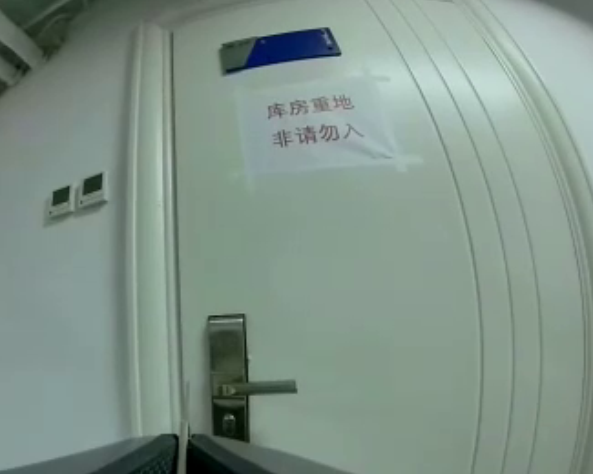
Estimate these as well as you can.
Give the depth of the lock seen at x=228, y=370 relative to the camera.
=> Around 42.5 centimetres.
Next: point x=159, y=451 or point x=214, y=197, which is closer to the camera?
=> Closer: point x=159, y=451
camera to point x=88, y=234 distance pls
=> Around 51.6 centimetres.
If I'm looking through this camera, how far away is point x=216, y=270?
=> 49.2 centimetres.
